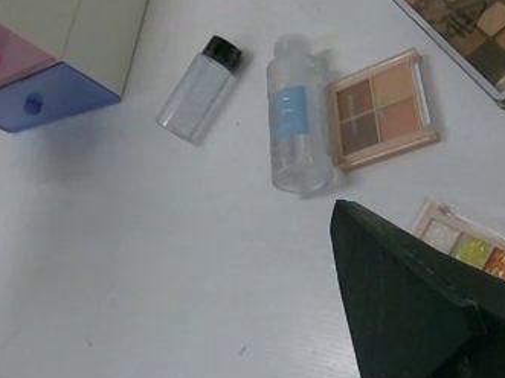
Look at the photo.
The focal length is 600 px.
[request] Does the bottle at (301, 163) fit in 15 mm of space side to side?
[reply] No.
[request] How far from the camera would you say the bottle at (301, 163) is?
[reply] 389 mm.
